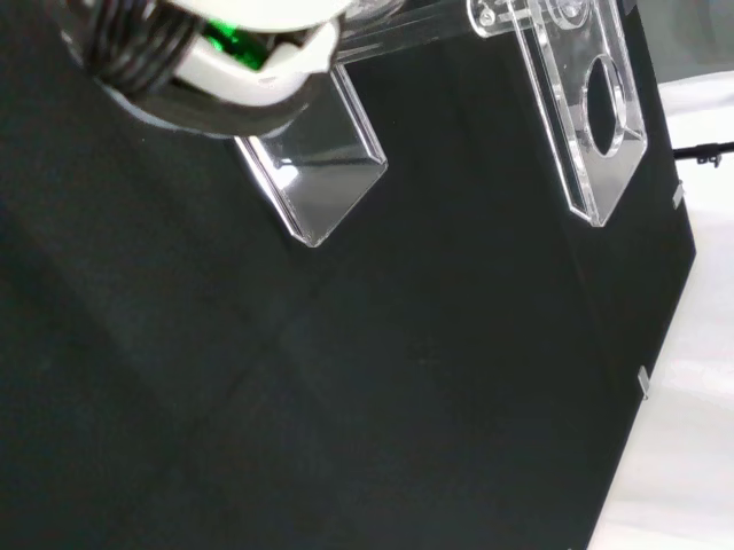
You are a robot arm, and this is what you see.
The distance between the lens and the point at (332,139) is forty-four centimetres.
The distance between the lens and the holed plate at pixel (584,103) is thirty-one centimetres.
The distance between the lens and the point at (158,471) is thirty-six centimetres.
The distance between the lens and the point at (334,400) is forty-five centimetres.
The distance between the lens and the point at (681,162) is one hundred ten centimetres.
